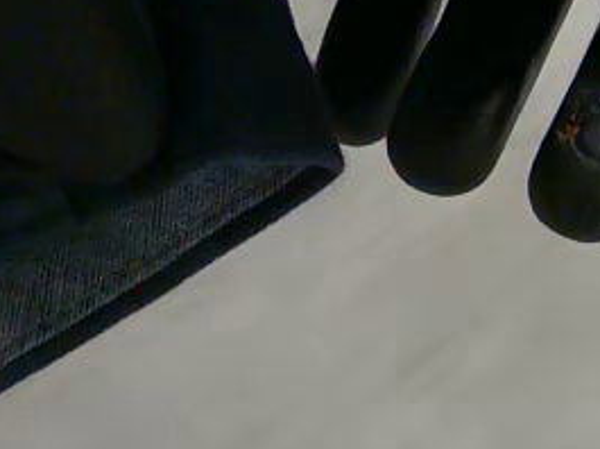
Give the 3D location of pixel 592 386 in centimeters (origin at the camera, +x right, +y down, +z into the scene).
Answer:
(17.3, 9.6, 52.6)

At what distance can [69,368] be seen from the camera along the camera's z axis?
0.532 m

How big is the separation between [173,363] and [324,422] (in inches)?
3.78

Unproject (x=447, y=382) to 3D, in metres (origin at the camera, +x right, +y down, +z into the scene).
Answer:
(0.087, 0.093, 0.528)

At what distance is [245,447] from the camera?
1.721 feet

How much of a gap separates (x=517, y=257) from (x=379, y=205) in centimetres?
8.9

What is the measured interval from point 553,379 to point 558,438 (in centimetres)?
3.4

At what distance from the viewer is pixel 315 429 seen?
0.525m

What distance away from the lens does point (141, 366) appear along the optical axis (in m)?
0.531

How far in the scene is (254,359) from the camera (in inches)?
20.90

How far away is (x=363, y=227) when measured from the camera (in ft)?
1.770

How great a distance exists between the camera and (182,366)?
1.742ft

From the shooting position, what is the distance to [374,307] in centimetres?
53.4

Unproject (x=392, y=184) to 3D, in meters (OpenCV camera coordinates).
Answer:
(0.056, -0.024, 0.542)

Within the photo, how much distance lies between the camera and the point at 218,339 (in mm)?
533
